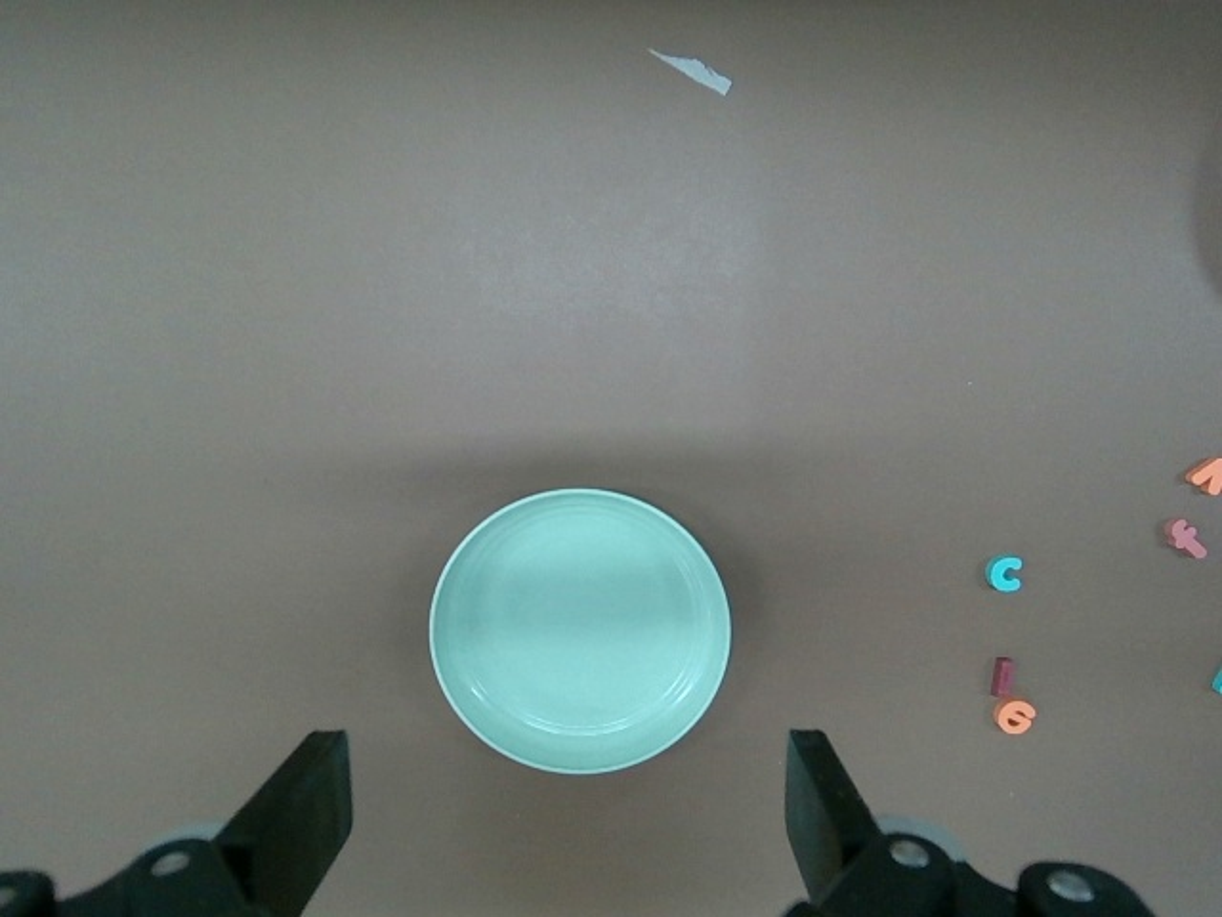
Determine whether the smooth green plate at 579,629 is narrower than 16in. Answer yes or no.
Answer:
Yes.
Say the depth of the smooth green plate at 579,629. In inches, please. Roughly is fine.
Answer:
20
